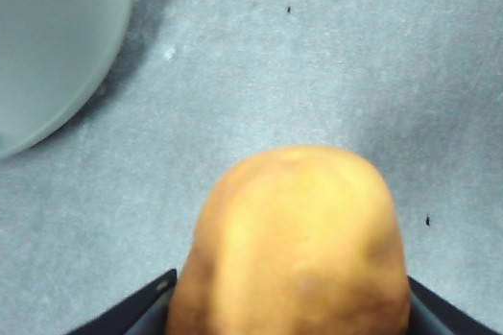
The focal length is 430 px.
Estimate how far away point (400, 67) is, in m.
0.28
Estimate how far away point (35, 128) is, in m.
0.26
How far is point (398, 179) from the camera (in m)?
0.27
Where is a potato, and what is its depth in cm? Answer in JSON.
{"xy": [290, 275], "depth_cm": 8.6}
